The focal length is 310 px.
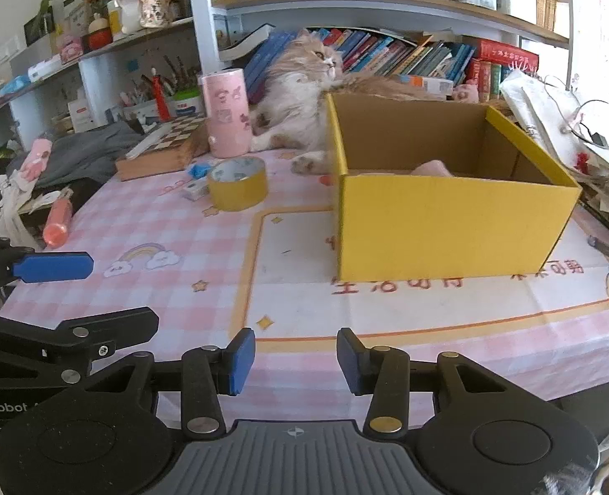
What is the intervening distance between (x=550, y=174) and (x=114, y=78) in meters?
1.117

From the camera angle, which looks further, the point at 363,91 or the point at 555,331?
the point at 363,91

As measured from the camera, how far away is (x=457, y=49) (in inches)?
24.22

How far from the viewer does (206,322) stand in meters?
0.264

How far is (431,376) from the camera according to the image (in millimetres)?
83

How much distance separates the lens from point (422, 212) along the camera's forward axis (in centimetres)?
23.0

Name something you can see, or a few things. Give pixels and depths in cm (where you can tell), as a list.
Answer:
- yellow tape roll (237, 184): 38.5 cm
- open yellow box (449, 229): 24.1 cm
- blue clip (201, 170)
- orange tube (58, 225): 36.2 cm
- chessboard box (162, 149): 51.1 cm
- small white box (194, 191): 42.8 cm

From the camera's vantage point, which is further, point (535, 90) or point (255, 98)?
point (255, 98)

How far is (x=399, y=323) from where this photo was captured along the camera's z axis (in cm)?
25.2

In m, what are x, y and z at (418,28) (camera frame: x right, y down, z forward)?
(0.334, -0.635, 0.689)

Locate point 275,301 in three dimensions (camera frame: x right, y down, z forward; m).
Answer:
(-0.026, 0.049, 0.279)

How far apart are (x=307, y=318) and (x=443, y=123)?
0.322 m

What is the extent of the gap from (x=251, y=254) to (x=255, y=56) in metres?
0.577

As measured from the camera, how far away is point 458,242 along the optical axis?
252mm

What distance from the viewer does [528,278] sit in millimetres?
277

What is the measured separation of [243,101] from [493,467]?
0.581m

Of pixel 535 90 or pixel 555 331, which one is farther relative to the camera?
pixel 535 90

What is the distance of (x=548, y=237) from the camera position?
0.802 feet
